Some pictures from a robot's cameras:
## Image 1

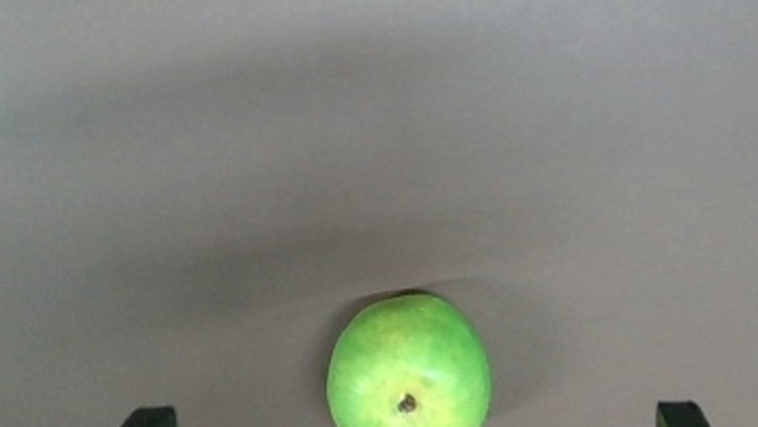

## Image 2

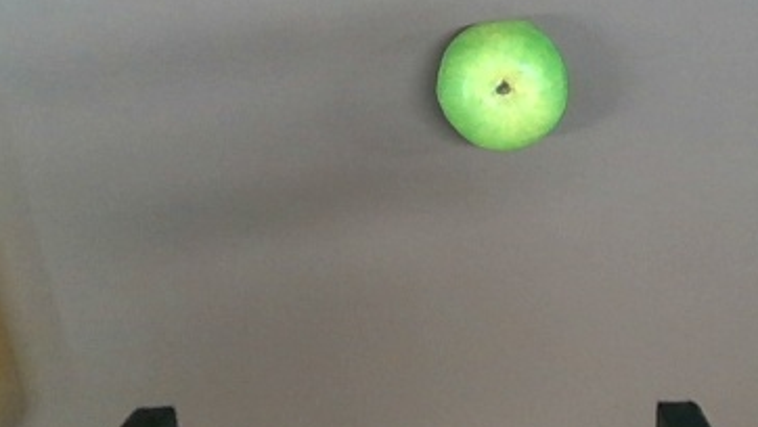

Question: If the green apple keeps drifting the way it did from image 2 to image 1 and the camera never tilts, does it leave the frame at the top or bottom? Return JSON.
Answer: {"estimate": "bottom"}

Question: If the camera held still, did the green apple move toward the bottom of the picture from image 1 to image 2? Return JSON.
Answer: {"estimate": "no"}

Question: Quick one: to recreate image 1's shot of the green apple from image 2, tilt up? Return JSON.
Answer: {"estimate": "yes"}

